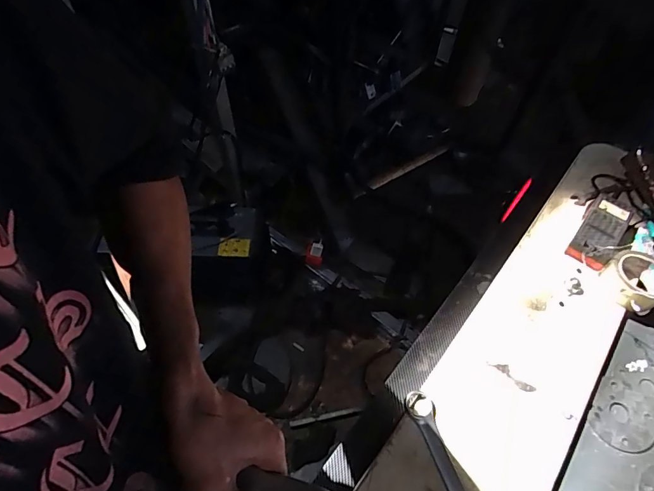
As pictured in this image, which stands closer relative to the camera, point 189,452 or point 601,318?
point 189,452

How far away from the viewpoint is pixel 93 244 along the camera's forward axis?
1.182 feet

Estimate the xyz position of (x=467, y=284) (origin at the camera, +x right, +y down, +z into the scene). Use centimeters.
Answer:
(26.4, 7.3, 75.4)

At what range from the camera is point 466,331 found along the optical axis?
65.8 cm

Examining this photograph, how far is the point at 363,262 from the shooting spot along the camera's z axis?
167.0 cm

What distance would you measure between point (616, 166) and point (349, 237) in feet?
3.23

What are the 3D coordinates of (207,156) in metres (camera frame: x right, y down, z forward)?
(-0.448, -0.334, 1.569)

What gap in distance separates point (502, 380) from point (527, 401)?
0.149ft

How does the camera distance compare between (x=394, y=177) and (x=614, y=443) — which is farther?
(x=394, y=177)

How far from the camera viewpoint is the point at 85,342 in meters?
0.28

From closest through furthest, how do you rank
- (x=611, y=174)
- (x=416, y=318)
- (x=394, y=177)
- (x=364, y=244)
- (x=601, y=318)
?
(x=601, y=318) < (x=611, y=174) < (x=416, y=318) < (x=364, y=244) < (x=394, y=177)

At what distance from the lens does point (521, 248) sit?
30.09 inches

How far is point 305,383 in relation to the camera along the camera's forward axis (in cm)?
141.1

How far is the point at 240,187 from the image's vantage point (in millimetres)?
1564

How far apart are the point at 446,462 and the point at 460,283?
321mm

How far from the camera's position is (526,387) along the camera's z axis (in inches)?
23.96

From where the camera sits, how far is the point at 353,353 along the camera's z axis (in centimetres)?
148.1

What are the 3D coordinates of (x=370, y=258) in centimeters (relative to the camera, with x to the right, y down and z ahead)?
(17.9, 5.3, 167.0)

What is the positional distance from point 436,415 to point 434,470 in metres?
0.07

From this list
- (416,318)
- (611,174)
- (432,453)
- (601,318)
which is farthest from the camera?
(416,318)

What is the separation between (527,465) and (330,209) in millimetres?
1245

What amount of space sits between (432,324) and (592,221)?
0.37m

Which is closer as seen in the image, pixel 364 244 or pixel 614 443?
pixel 614 443
